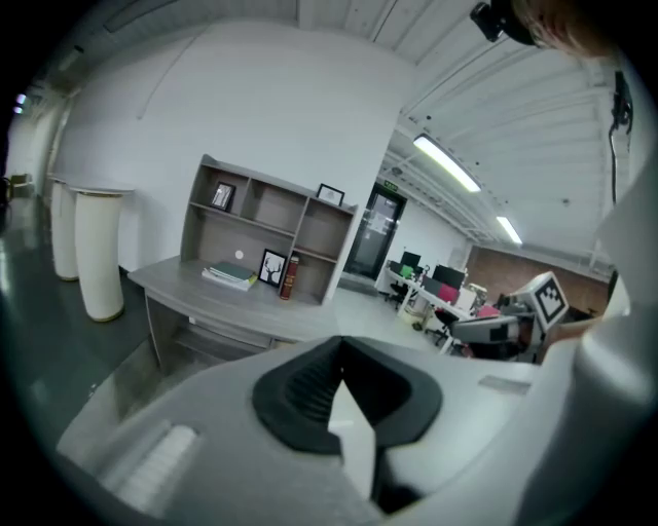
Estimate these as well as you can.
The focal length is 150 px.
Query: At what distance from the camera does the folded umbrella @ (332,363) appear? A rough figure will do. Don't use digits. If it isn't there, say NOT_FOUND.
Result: NOT_FOUND
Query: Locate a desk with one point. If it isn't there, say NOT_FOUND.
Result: (236,303)
